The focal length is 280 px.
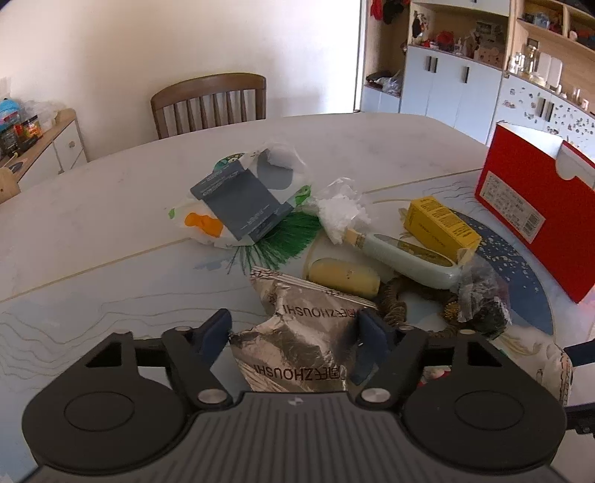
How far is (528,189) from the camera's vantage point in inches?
8.93

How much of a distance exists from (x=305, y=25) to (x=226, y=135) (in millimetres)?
927

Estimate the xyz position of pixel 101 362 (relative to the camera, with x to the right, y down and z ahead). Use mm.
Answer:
(-65, 39, 71)

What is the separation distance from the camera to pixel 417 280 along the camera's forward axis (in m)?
0.187

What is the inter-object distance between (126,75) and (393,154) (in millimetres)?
1005

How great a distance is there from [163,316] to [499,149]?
387mm

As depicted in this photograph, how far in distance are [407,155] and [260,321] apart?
35.1 centimetres

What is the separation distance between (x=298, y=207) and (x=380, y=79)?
2.994 metres

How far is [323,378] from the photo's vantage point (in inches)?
4.86

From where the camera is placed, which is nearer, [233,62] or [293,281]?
[293,281]

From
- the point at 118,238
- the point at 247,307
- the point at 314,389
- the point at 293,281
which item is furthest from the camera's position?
the point at 118,238

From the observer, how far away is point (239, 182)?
0.216 metres

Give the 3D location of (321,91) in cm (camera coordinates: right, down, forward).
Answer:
(12.5, -74.6, 118.0)

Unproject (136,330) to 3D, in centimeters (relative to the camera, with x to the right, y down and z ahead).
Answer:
(-11.5, 6.1, 17.2)

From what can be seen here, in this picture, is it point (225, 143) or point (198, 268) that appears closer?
point (198, 268)

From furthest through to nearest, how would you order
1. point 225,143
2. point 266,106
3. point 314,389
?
1. point 266,106
2. point 225,143
3. point 314,389

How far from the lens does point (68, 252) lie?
229mm

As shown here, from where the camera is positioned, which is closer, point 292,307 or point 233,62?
point 292,307

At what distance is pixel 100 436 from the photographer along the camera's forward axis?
37mm

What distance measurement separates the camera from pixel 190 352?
0.082 metres

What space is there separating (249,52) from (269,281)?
1.134m

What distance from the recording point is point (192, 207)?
8.45 inches

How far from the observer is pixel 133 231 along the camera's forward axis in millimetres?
253
